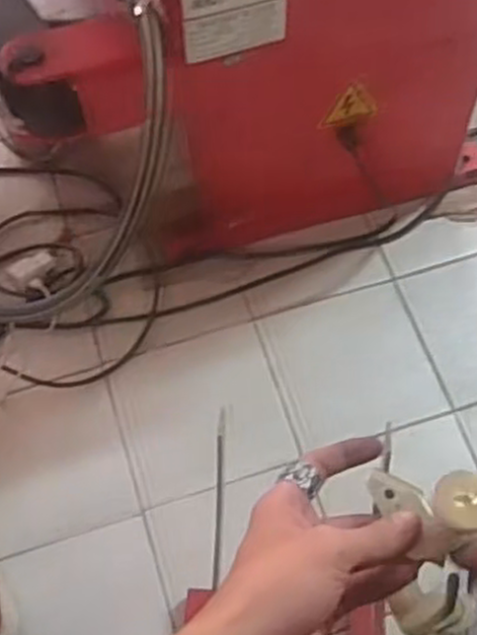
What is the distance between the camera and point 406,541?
39.9 centimetres

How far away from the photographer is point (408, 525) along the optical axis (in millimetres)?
402

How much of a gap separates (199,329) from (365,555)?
70.8 cm

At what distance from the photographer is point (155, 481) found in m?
0.975

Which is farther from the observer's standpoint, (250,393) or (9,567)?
(250,393)

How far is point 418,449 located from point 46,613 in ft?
1.614

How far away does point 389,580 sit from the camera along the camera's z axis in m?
0.402

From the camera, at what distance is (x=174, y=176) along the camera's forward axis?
1.050 meters

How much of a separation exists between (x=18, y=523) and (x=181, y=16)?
1.963 ft

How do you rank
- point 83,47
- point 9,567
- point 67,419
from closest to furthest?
1. point 83,47
2. point 9,567
3. point 67,419

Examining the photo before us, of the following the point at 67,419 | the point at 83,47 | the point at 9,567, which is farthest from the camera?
the point at 67,419

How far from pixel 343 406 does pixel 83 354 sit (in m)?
0.348

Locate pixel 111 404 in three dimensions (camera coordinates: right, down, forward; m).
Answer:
(-0.163, 0.114, 1.018)

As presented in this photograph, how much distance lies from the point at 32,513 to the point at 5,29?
54.5 centimetres

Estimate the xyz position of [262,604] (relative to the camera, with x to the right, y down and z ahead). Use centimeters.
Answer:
(1.1, 13.6, 36.4)

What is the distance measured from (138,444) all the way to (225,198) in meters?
0.352

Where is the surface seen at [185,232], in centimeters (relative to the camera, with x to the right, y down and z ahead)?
(-7.2, -11.7, 110.1)

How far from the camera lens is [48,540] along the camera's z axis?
3.075 ft

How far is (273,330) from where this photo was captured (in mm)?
1075

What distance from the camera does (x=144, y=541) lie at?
945 mm

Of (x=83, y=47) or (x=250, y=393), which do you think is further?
(x=250, y=393)

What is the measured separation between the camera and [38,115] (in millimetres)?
826

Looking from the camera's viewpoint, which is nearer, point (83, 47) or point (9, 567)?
point (83, 47)
